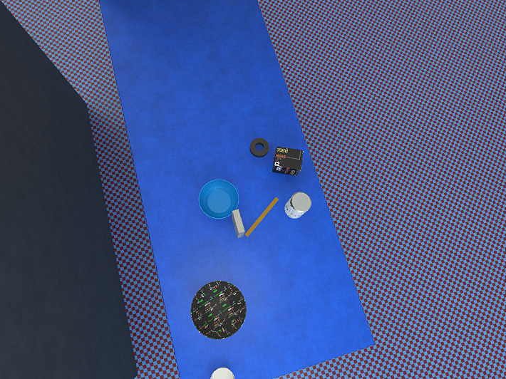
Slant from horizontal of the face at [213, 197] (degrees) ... 1 deg
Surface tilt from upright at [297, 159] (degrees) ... 90 deg
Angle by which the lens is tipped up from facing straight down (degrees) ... 15 deg
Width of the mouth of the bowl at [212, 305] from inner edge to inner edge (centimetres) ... 16.2 centimeters
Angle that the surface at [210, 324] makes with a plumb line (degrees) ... 47 deg
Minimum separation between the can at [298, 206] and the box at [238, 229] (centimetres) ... 16.0 centimeters
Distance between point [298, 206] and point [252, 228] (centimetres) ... 18.4 centimeters
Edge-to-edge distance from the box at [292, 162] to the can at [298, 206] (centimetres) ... 8.6 centimeters
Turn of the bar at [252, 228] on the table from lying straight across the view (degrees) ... 51 deg
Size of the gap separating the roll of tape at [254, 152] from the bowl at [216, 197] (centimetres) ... 14.2 centimeters
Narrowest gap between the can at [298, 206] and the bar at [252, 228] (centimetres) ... 2.8 centimeters
